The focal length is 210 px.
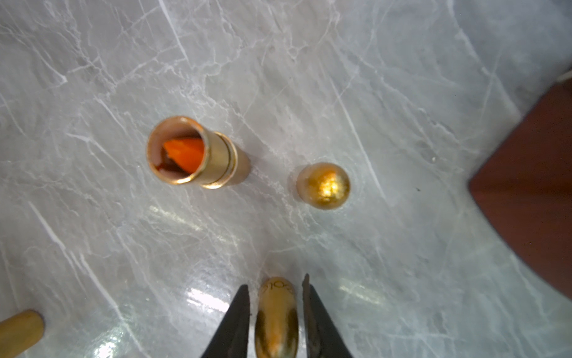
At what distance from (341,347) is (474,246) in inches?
3.60

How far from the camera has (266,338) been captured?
0.246ft

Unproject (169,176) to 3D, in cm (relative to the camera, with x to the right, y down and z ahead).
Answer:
(-3.0, -0.1, 5.2)

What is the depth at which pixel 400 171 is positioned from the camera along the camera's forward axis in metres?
0.110

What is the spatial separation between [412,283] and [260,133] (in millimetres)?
106

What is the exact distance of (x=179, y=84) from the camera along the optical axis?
110 millimetres

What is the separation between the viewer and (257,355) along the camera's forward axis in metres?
0.075

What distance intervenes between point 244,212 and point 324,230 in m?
0.043

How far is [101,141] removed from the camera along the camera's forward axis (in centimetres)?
10.9

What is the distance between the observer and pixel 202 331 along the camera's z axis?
109mm

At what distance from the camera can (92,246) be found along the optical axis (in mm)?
109

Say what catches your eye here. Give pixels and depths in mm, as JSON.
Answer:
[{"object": "cap", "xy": [277, 323], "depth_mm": 79}]

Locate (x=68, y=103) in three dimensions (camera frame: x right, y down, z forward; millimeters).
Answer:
(-121, -39, 109)

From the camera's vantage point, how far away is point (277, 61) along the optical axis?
0.362 ft

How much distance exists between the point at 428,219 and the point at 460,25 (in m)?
0.095
